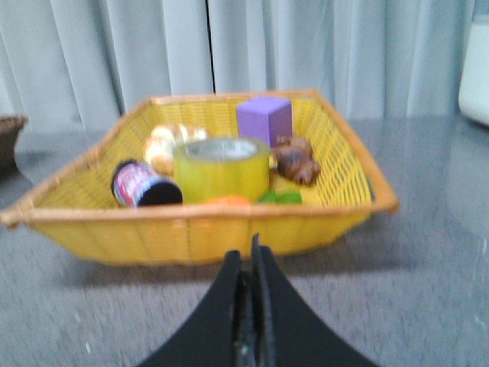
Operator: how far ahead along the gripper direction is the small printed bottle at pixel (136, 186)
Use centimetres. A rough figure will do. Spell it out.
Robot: Twenty-three centimetres.
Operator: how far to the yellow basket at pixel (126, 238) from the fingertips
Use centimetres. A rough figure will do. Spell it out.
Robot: Nineteen centimetres.
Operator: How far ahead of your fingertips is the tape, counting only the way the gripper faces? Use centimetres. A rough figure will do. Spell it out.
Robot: Twenty-six centimetres.
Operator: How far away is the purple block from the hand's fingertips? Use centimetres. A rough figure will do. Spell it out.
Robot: Forty-two centimetres.
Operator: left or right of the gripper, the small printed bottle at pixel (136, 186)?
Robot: Left.
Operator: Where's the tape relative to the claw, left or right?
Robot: Left.
